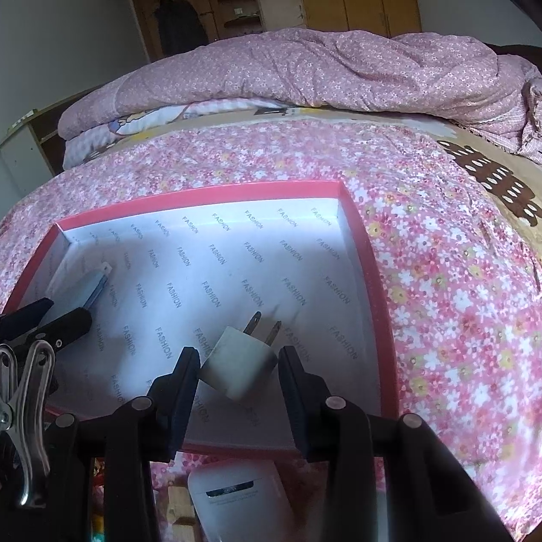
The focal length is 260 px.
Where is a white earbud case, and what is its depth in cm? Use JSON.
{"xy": [240, 497], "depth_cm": 8.7}
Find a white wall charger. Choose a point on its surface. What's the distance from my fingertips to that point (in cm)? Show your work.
Where the fingertips would meet: at (242, 358), depth ~ 12.9 cm
White wall charger: at (240, 366), depth ~ 11.0 cm
Ahead = object depth - fingertip depth = 11.0 - 12.9 = -1.9 cm
Right of the fingertips ~ -0.1 cm
Down from the fingertips ~ -0.2 cm
Distance = sqrt(ahead**2 + right**2 + down**2) = sqrt((-1.9)**2 + (-0.1)**2 + (-0.2)**2) = 1.9 cm
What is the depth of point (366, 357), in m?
0.131
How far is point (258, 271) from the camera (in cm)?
17.7
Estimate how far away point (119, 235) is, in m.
0.230
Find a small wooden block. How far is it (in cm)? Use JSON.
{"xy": [182, 507], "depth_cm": 9.2}
